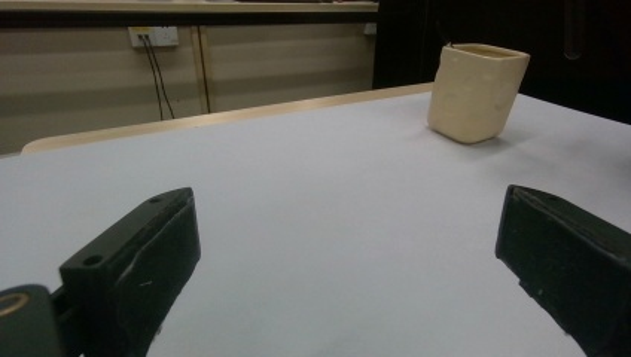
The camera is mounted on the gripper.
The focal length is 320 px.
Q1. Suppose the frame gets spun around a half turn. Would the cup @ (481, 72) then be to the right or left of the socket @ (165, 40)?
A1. Left.

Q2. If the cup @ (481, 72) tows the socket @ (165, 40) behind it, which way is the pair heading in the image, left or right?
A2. Right.

